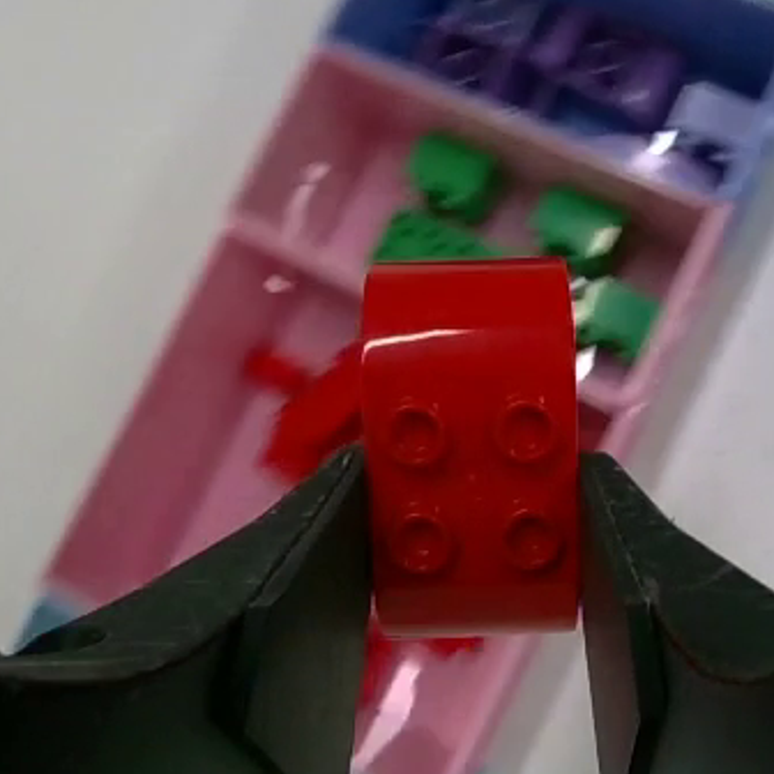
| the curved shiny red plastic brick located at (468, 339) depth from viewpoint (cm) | 13.1 |
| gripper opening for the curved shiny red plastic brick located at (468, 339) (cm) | 3.1 |
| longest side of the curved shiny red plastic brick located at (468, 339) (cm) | 5.7 |
